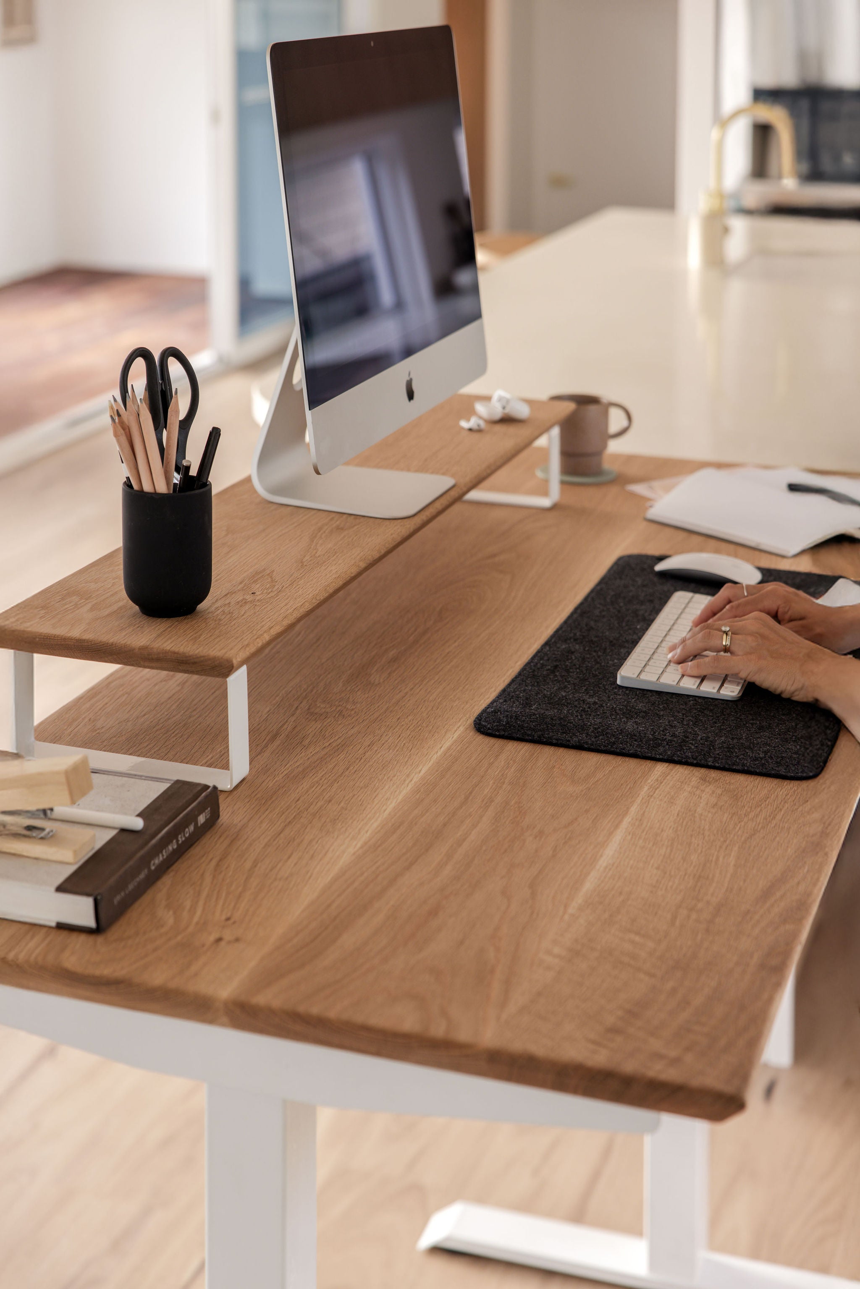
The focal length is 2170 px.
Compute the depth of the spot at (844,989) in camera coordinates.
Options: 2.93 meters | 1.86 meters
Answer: 2.93 meters
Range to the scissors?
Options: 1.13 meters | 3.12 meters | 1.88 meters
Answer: 1.88 meters
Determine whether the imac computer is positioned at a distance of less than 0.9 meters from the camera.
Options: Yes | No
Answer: No
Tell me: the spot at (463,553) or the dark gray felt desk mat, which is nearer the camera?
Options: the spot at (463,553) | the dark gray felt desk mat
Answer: the dark gray felt desk mat
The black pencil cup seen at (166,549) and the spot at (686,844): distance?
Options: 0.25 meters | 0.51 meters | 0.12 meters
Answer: 0.51 meters
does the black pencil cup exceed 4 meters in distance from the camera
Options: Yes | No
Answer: No
